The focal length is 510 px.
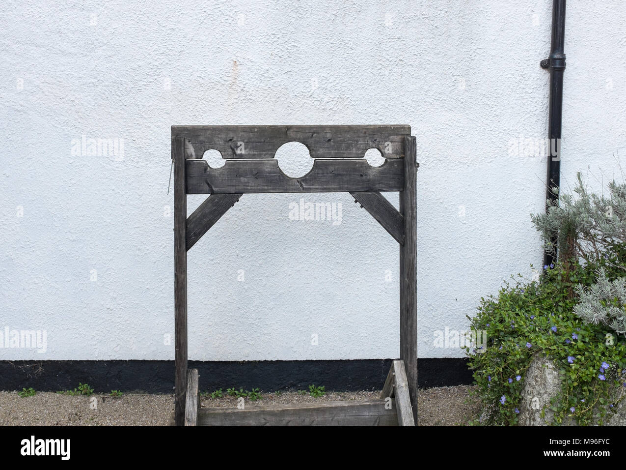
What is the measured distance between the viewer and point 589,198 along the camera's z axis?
11.3 ft

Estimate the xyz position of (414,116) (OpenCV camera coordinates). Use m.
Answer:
(0.77, -0.91, 3.87)

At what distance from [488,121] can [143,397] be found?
11.2 feet

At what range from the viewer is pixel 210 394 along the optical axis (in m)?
3.99

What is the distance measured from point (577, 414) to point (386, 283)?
164cm

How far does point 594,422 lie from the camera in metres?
2.68

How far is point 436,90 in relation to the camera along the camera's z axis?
12.7 feet

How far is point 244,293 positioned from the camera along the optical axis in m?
3.95

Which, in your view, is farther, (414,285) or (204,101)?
(204,101)

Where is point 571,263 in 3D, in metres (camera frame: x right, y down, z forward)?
(1.83, 0.20, 3.59)

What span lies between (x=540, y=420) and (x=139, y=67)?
3551 mm

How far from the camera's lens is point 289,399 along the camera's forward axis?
3950mm

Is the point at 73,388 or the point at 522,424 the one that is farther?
the point at 73,388

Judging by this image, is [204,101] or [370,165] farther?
[204,101]

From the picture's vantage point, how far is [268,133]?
9.42 ft

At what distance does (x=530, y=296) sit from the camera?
11.4ft

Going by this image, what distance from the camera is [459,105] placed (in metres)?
3.88

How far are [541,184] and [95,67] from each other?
351cm

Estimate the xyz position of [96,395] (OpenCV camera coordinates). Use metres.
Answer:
(-1.68, 1.25, 3.96)

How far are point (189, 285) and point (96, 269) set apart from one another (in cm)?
71

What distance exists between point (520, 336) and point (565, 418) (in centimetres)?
52
